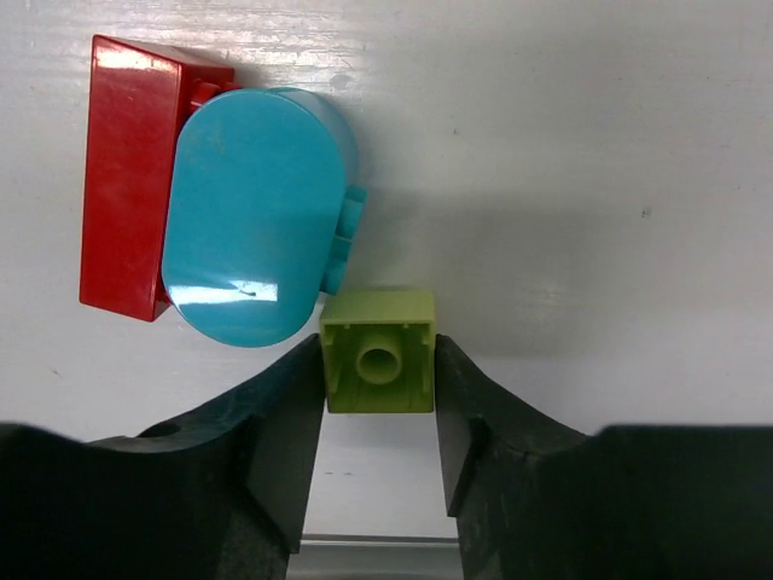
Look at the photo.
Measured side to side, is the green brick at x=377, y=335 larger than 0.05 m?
No
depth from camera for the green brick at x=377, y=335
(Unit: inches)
Looks like 5.1 in.
